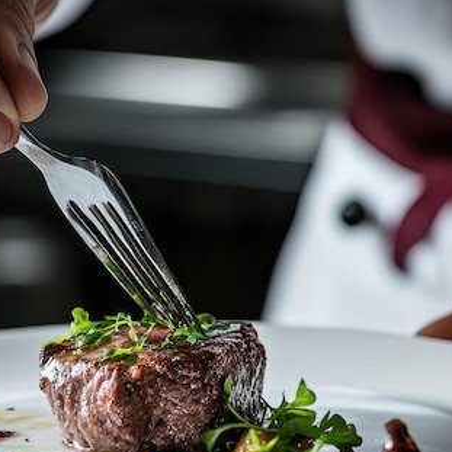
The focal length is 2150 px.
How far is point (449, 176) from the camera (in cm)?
82.8
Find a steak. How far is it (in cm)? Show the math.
Pixel: (153, 387)
Edges: (48, 401), (263, 375)
Apparent span = sqrt((263 - 48)^2 + (401 - 375)^2) = 217 px
True span: about 6.2 cm
Depth = focal length * true span / apparent span = 2150 * 6.2 / 217 = 61.4 cm
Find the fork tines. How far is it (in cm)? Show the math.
Pixel: (134, 262)
Edges: (71, 201), (189, 326)
Apparent span = sqrt((189 - 71)^2 + (326 - 201)^2) = 172 px
True span: about 5.1 cm
Depth = focal length * true span / apparent span = 2150 * 5.1 / 172 = 63.8 cm
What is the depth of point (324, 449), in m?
0.597
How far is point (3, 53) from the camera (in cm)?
60.8
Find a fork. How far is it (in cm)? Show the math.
Pixel: (111, 228)
Edges: (23, 127), (199, 330)
Apparent span = sqrt((199 - 23)^2 + (330 - 127)^2) = 269 px
True span: about 7.9 cm
Depth = focal length * true span / apparent span = 2150 * 7.9 / 269 = 63.1 cm
